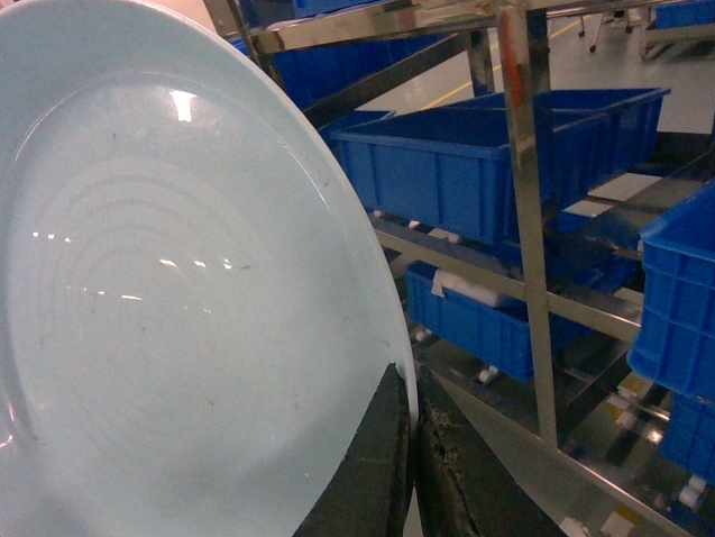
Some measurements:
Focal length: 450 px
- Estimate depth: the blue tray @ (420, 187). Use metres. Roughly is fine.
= 0.88
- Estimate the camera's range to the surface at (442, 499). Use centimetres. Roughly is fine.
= 7
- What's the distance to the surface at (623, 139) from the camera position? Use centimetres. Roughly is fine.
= 102
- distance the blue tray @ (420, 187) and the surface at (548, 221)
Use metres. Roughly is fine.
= 0.31
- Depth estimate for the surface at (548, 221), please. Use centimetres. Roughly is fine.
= 61
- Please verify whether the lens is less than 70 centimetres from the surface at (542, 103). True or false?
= True
